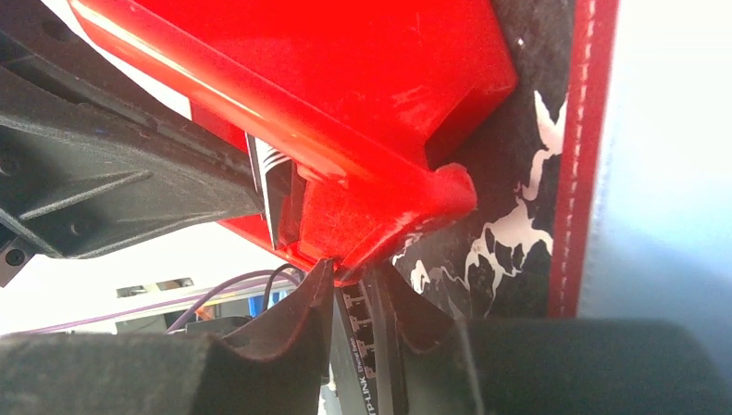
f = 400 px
Find the depth of the spot at 477,261.
Answer: ~11.2 cm
Find the distance between the spot at 493,115 and the camera.
Answer: ~9.5 cm
I need the actual distance from the spot at 132,104 to the spot at 477,261, not the on-screen one.
Answer: ~11.5 cm
How far apart, point to point, are the spot at 514,17 and the spot at 415,36?
Answer: ~2.1 cm
Where along the depth axis is the spot at 415,36, counting from the camera?
Answer: ~8.3 cm
